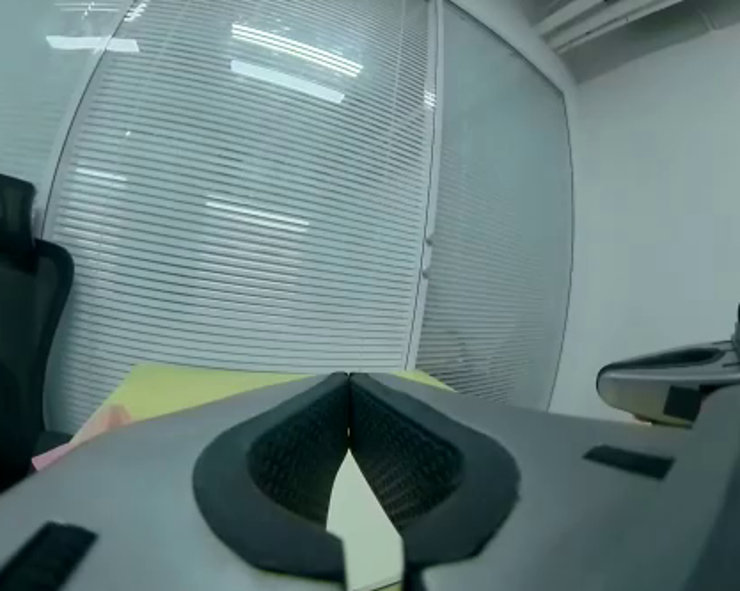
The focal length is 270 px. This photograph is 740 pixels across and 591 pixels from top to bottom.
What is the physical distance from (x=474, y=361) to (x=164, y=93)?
4.483ft

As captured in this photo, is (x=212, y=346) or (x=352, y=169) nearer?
(x=212, y=346)

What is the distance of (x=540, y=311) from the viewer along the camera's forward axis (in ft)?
4.12

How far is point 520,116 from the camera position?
107.8 cm

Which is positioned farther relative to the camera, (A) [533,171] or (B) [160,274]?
(A) [533,171]

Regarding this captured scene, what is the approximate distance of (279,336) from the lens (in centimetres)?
68.3

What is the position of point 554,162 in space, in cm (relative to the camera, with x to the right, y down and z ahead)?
(106.5, -70.1, 124.1)

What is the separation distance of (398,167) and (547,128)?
1.15 meters

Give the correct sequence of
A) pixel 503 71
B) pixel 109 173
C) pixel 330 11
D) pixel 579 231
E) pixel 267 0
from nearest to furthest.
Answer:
pixel 109 173
pixel 267 0
pixel 330 11
pixel 503 71
pixel 579 231

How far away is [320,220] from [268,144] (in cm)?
25.1

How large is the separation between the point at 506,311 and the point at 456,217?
0.49 metres

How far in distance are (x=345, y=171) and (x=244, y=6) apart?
0.65m

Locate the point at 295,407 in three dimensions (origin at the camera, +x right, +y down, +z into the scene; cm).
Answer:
(-2.3, 3.6, 8.2)

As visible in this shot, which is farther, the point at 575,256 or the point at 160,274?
the point at 575,256

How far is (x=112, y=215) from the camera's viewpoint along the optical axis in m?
0.45

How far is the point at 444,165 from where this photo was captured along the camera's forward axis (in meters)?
0.88

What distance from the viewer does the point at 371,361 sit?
32.26 inches

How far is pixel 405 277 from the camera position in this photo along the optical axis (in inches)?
33.06

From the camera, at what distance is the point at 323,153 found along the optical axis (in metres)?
0.67

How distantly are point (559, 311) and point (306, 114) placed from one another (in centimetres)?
156.1

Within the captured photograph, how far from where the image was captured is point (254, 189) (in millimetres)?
601

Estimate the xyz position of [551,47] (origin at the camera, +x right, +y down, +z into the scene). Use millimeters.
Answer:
(1343, -1651, 1192)

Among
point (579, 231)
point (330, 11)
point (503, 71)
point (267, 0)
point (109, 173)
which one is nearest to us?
point (109, 173)
